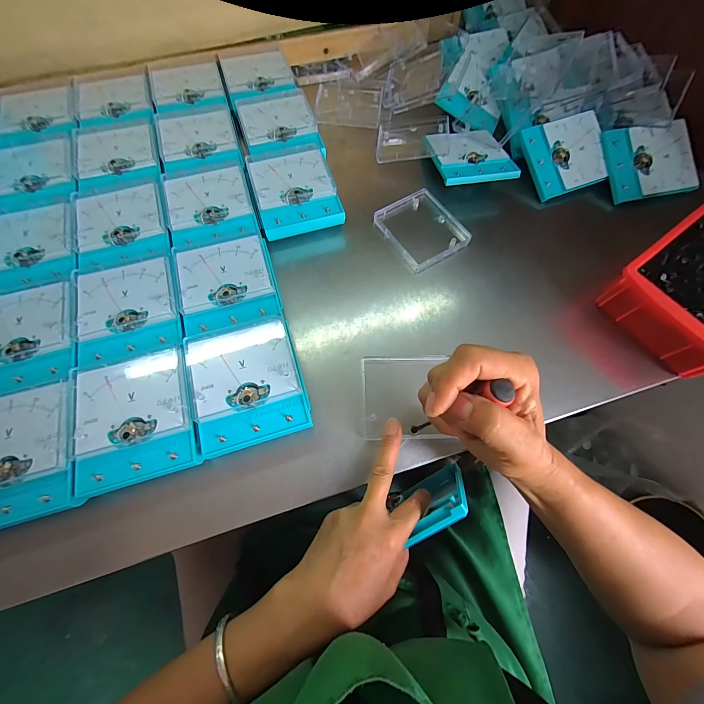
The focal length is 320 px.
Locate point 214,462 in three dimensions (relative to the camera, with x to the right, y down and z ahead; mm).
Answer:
(-132, 106, 305)

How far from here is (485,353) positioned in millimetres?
182

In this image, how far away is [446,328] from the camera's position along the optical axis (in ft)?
1.182

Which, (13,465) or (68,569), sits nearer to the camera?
(13,465)

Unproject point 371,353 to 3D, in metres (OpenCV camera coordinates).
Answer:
(0.021, 0.001, 0.347)

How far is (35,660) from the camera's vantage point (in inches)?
32.67

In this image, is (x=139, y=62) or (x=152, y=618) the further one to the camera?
(x=152, y=618)

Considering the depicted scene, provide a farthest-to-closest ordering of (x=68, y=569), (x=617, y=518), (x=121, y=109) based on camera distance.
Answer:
(x=121, y=109) > (x=68, y=569) > (x=617, y=518)

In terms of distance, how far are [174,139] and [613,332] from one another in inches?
23.26

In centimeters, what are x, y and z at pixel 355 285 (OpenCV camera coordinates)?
(0.4, -8.0, 38.1)

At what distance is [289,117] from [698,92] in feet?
1.776

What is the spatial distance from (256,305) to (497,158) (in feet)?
1.203

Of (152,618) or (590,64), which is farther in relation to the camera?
(152,618)

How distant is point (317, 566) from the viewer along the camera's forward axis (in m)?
0.250

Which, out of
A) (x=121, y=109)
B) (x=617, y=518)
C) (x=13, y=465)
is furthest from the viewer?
(x=121, y=109)

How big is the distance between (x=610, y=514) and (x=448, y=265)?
28.3cm

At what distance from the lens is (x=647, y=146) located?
16.49 inches

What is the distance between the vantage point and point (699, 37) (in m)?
0.406

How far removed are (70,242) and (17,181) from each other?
0.129 m

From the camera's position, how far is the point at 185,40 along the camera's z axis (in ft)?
1.569

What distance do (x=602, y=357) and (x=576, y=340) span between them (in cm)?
3.1

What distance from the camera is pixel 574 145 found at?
1.393ft

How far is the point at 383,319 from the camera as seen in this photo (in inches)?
14.29
